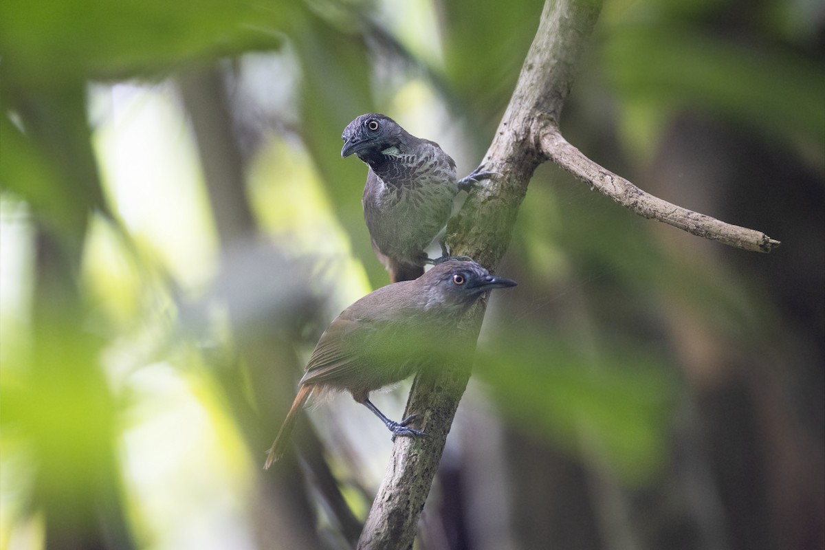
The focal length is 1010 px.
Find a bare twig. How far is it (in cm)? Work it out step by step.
Position in the image: (649, 201)
Edges: (542, 148), (768, 251)
Size in the image = √((768 - 542)² + (251 - 148)²) = 248 px
Physical size ≈ 11.5 cm
Distance from the camera = focal length · physical size / size in the image = 1010 · 11.5 / 248 = 46.8 cm
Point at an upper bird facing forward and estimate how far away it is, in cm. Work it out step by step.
Position in the image: (403, 190)
Edges: (385, 116), (421, 273)
Size in the image = √((421 - 385)² + (273 - 116)²) = 161 px
Physical size ≈ 9.1 cm
Distance from the camera = focal length · physical size / size in the image = 1010 · 9.1 / 161 = 57.1 cm
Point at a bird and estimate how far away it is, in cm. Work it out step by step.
Position in the image: (390, 340)
Edges: (264, 464), (482, 267)
Size in the image = √((482 - 264)² + (464 - 267)²) = 294 px
Physical size ≈ 14.5 cm
Distance from the camera = focal length · physical size / size in the image = 1010 · 14.5 / 294 = 49.8 cm
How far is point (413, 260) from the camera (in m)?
0.568
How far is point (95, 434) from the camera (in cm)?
36.2
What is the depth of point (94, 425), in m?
0.360
